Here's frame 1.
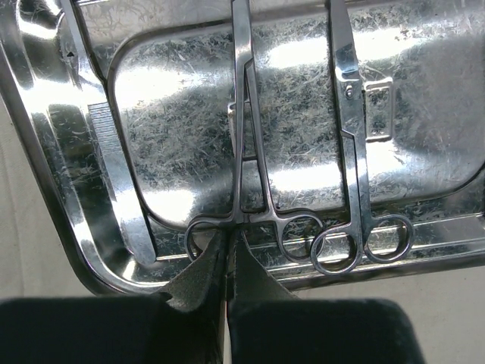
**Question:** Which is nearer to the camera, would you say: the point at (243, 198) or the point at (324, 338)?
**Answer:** the point at (324, 338)

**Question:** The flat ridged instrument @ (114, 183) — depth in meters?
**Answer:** approx. 0.139 m

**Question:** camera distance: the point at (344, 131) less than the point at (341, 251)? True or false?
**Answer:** true

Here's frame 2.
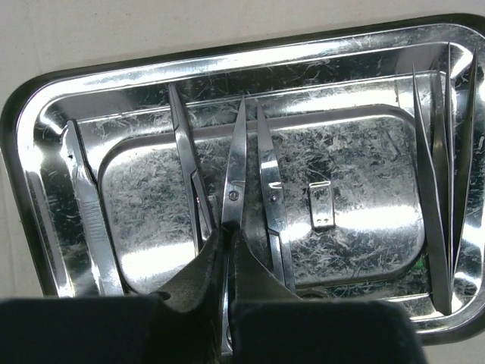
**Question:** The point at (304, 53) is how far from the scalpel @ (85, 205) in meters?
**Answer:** approx. 0.137 m

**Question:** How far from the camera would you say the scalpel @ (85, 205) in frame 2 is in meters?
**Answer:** approx. 0.158 m

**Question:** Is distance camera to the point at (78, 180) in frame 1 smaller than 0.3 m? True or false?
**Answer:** true

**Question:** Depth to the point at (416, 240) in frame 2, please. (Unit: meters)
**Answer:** approx. 0.156 m

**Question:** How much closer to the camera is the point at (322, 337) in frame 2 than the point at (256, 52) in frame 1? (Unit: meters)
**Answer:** 0.092 m

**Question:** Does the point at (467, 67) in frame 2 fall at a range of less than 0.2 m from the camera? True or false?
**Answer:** true

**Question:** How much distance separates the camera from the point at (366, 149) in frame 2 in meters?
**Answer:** approx. 0.149 m

